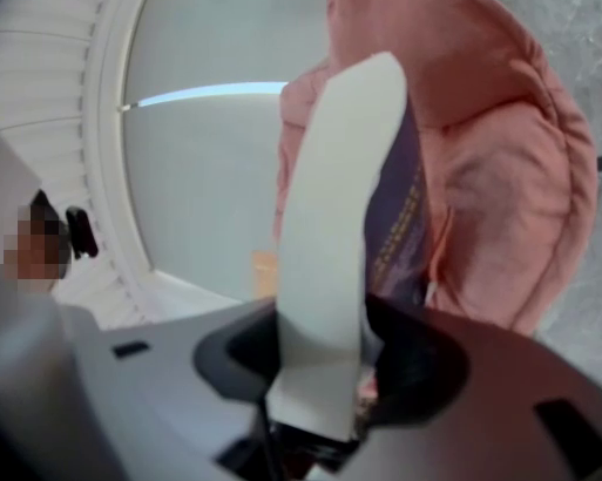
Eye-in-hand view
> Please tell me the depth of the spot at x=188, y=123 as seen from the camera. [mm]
925 mm
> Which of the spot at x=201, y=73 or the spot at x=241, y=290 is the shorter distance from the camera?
The spot at x=201, y=73
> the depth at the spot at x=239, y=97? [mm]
787 mm
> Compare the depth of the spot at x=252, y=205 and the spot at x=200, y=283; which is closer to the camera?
The spot at x=252, y=205
